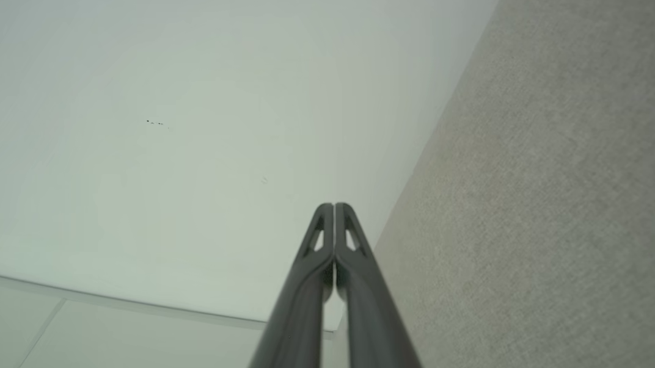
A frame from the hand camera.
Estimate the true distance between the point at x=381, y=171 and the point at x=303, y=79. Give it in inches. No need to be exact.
Approx. 10 inches.

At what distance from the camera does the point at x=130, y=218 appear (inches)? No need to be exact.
Approx. 31 inches.

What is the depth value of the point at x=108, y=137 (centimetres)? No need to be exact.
Approx. 67 centimetres.

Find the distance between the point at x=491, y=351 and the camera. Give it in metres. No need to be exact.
Approx. 0.20 metres.

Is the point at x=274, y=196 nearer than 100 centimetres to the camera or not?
Yes.

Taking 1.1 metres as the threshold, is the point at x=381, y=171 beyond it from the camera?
No.

